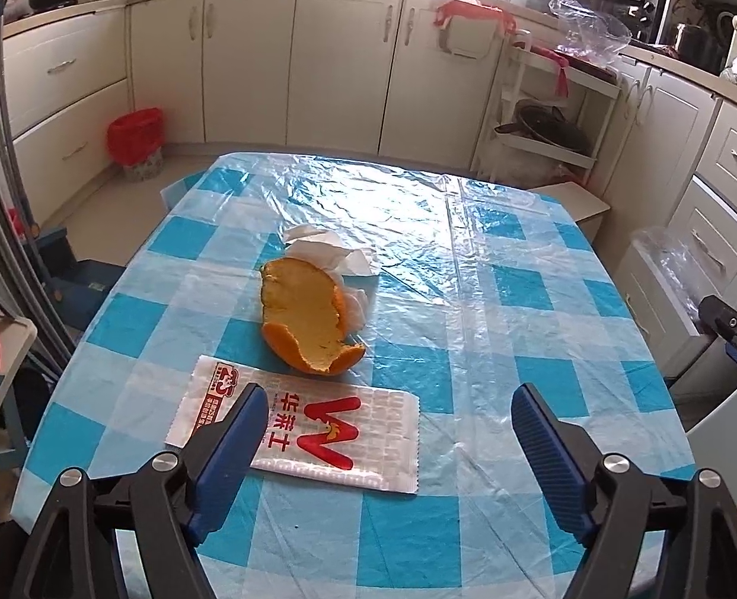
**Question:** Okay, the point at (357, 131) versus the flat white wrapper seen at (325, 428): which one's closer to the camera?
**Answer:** flat white wrapper seen at (325, 428)

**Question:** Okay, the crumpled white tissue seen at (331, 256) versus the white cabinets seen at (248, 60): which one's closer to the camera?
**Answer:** crumpled white tissue

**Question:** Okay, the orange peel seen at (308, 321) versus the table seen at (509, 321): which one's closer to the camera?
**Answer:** orange peel

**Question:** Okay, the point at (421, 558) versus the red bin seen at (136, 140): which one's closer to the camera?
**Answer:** point at (421, 558)

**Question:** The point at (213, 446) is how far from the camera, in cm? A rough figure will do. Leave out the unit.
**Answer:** 8

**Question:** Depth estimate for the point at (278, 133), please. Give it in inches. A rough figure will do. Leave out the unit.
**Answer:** 51

